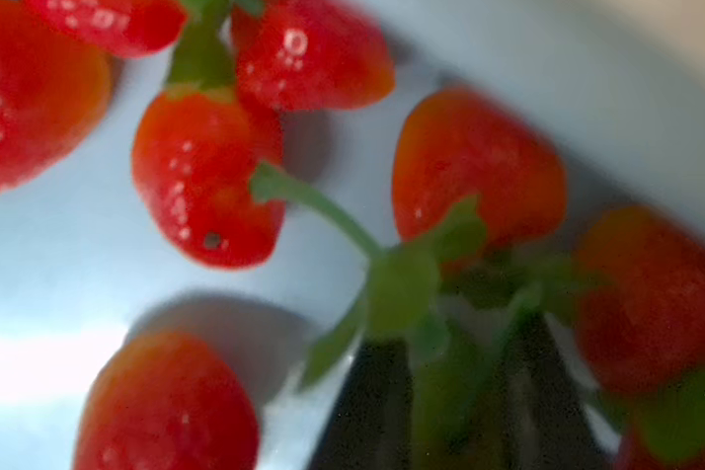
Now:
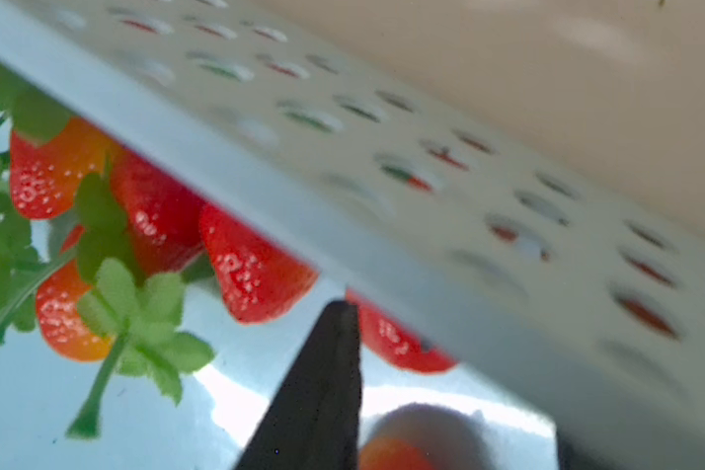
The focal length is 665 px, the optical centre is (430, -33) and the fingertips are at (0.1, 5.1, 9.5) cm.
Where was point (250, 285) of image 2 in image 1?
out of view
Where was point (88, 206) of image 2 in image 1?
out of view
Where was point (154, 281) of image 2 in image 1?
out of view
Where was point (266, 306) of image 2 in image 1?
[7, 169]
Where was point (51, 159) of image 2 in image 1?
out of view
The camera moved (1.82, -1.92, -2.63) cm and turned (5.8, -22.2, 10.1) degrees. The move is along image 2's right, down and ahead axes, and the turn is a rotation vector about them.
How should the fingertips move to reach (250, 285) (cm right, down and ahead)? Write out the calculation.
Same point in image 1: out of view, so can't triangulate
Depth by eye ≈ 12.9 cm
Right of the camera ≈ -3.5 cm
Down from the camera ≈ 5.8 cm
Offset = (right, down, depth) - fingertips = (-3.5, 5.8, 12.9) - (0.1, 5.1, 9.5) = (-3.6, 0.7, 3.4) cm
Between the fingers? no
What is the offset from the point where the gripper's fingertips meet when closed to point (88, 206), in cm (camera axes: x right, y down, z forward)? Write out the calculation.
Same point in image 1: out of view, so can't triangulate
Depth by eye ≈ 13.8 cm
Right of the camera ≈ -7.1 cm
Down from the camera ≈ 4.6 cm
Offset = (right, down, depth) - fingertips = (-7.1, 4.6, 13.8) - (0.1, 5.1, 9.5) = (-7.2, -0.5, 4.3) cm
Between the fingers? no
